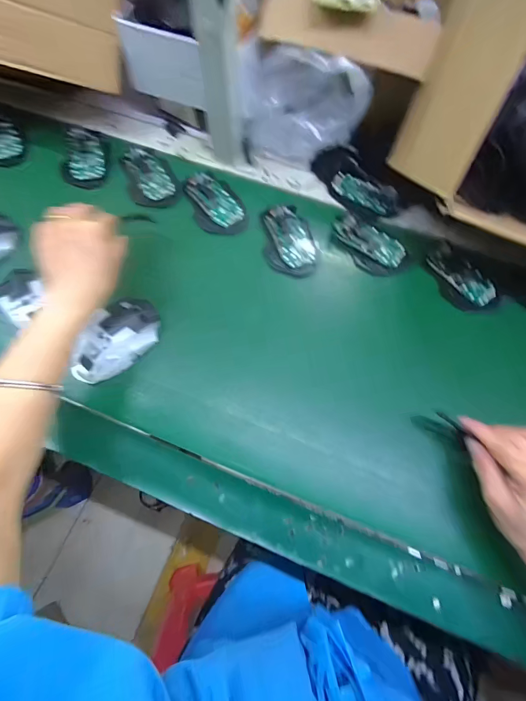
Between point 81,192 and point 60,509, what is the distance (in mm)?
842

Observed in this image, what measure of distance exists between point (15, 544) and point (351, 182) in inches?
22.89

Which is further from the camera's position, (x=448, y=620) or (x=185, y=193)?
(x=185, y=193)

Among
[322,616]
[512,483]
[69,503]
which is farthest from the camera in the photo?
[69,503]

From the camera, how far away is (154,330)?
425 mm

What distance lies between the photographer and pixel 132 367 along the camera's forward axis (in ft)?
1.38

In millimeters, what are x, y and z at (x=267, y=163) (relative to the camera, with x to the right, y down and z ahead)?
(7, -294, 543)

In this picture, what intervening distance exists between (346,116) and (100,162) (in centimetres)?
37.0

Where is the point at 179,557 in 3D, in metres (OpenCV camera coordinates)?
(-0.231, 0.576, 0.964)

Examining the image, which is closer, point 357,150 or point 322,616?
point 322,616

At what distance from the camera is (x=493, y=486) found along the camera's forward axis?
32.1 centimetres

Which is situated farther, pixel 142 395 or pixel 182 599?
pixel 182 599

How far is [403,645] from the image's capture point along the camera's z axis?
20.06 inches

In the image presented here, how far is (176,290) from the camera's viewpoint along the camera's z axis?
45.3 cm

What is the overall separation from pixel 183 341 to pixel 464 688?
0.62 m

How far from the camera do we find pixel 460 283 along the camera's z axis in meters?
0.46

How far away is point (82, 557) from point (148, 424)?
805 millimetres

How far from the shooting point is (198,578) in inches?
34.89

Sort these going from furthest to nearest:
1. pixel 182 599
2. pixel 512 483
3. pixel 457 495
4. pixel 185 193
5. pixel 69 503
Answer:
pixel 69 503 > pixel 182 599 > pixel 185 193 > pixel 457 495 > pixel 512 483

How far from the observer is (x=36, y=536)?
89.4 centimetres

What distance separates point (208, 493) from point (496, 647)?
299mm

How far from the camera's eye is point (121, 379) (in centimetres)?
41.4

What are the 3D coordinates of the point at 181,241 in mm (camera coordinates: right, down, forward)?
(-112, -151, 478)
